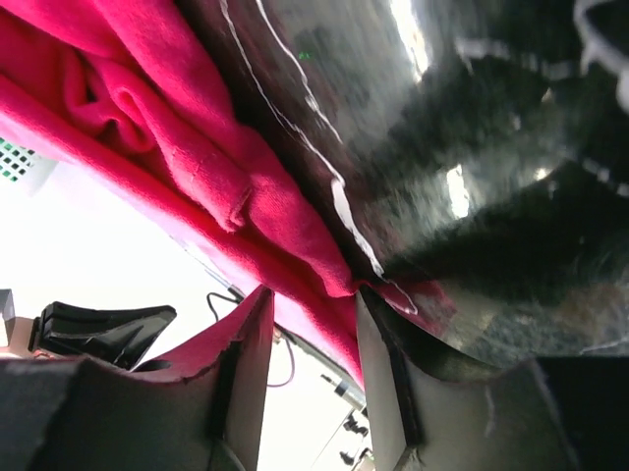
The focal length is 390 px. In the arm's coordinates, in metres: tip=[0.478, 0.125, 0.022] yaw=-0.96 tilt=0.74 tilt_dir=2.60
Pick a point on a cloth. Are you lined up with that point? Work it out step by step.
Cloth: pixel (112, 88)
Spot straight below the gripper: (313, 289)
Gap right in the picture ≈ -0.051 m
Gap up in the picture ≈ 0.077 m
Picture right, in the arm's axes = (cos(yaw), sin(yaw)) = (cos(-0.96), sin(-0.96)) = (0.574, -0.819)
Picture up, in the arm's axes = (-sin(yaw), cos(yaw)) = (0.819, 0.574)
Move = gap right × picture right + gap up × picture up = -0.051 × (0.574, -0.819) + 0.077 × (0.819, 0.574) = (0.034, 0.086) m
New position = tip + move = (0.478, 0.125) + (0.034, 0.086) = (0.512, 0.211) m
Distance to move = √(0.034² + 0.086²) = 0.092 m
Lined up (within 0.02 m)? 0.092 ≥ 0.02, so no
